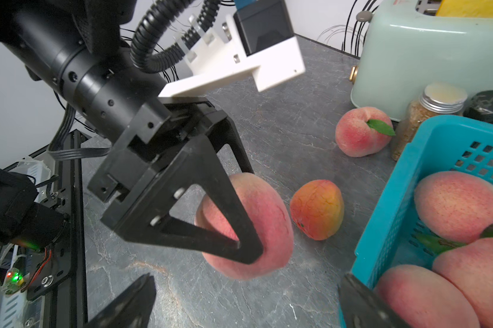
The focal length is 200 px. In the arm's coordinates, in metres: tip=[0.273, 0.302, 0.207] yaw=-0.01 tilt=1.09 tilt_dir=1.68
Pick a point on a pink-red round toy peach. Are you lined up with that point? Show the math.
Pink-red round toy peach: pixel (263, 219)
Spot straight below the gripper: (280, 287)
Offset right in the picture ≈ 0.005 m (measured in the arm's xy plane; from this camera angle, the point appears left of the landing spot)
Offset up in the picture ≈ 0.026 m
Picture right, in the arm's axes = (cos(yaw), sin(yaw)) = (cos(-0.01), sin(-0.01)) = (1.000, -0.010)
Picture up, in the arm's axes = (-sin(yaw), cos(yaw)) = (0.010, 1.000)
Move = offset right × picture right + offset up × picture up = 0.005 × (1.000, -0.010) + 0.026 × (0.010, 1.000) = (0.005, 0.026) m
Target = tip + move = (0.273, 0.302) + (0.005, 0.026) = (0.278, 0.328) m
Distance to move = √(0.005² + 0.026²) = 0.026 m
Lined up (within 0.02 m)? 0.026 ≥ 0.02, so no
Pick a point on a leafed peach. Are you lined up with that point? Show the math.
Leafed peach: pixel (362, 134)
Spot straight below the gripper: (280, 287)
Offset right in the picture ≈ 0.140 m
Offset up in the picture ≈ 0.176 m
Picture right, in the arm's axes = (cos(yaw), sin(yaw)) = (cos(-0.01), sin(-0.01)) = (1.000, -0.010)
Picture up, in the arm's axes = (-sin(yaw), cos(yaw)) = (0.010, 1.000)
Move = offset right × picture right + offset up × picture up = 0.140 × (1.000, -0.010) + 0.176 × (0.010, 1.000) = (0.142, 0.175) m
Target = tip + move = (0.273, 0.302) + (0.142, 0.175) = (0.415, 0.477) m
Distance to move = √(0.142² + 0.175²) = 0.225 m
Lined up (within 0.02 m)? 0.225 ≥ 0.02, so no
